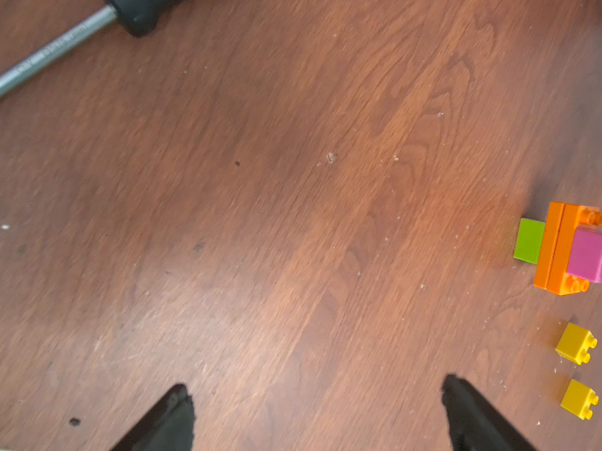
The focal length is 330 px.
I need to center on the lime-green lego brick at column 529, row 226. Shift left or right?
It's right for the lime-green lego brick at column 529, row 226.
I need to center on the pink brick at column 597, row 247. Shift left or right?
It's right for the pink brick at column 597, row 247.
fingertips to the lime-green lego brick at column 529, row 226, forward component along the approach axis only?
Around 6.6 in forward.
What's the z-distance of the pink brick at column 597, row 247 from the camera?
Close to 9.2 in.
